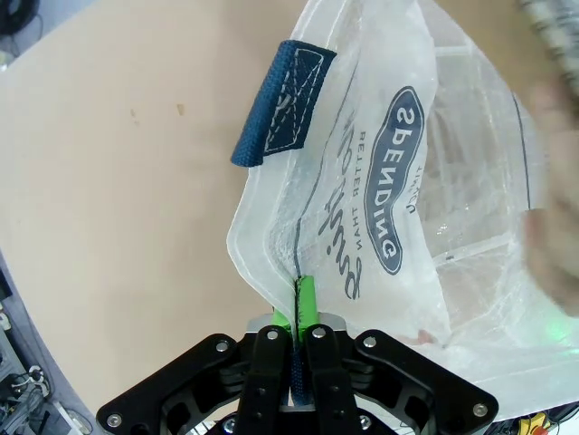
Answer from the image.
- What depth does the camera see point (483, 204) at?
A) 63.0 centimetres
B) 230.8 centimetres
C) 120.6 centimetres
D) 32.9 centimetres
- D) 32.9 centimetres
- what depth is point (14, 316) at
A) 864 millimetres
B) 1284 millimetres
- B) 1284 millimetres
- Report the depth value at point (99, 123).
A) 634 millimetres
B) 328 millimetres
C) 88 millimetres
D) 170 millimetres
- B) 328 millimetres
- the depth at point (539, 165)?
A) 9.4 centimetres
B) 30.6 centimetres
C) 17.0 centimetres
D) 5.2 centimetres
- B) 30.6 centimetres
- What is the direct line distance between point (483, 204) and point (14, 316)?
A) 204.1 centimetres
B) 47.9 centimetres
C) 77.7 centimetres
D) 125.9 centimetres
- A) 204.1 centimetres
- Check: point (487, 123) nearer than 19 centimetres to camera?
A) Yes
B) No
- B) No
